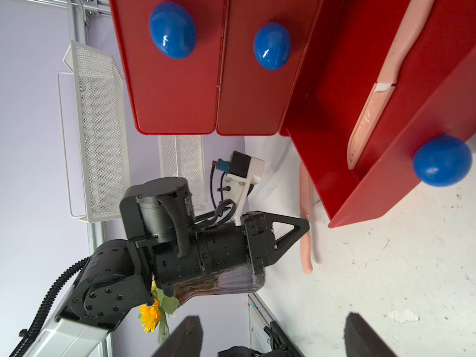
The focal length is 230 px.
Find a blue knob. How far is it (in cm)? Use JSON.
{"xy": [173, 30], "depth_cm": 14.8}
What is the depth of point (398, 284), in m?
0.219
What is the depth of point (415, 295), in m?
0.204
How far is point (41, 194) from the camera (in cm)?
53.5
